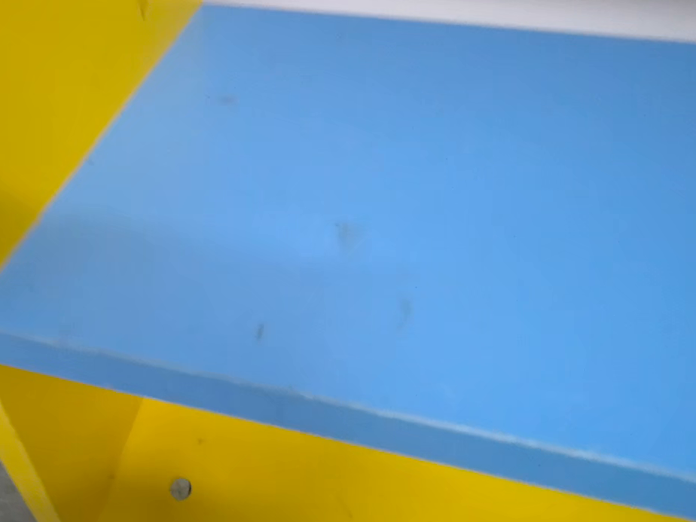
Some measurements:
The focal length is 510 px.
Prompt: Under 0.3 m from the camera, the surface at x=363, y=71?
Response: Yes.

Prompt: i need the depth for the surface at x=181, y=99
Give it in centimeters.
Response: About 17.8 cm.

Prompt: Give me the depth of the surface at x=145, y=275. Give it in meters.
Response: About 0.115 m.

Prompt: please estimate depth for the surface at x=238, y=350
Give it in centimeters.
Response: About 10.4 cm.

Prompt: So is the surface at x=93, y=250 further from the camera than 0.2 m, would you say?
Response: No.

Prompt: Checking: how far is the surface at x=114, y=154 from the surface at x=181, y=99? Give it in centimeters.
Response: About 4.0 cm.

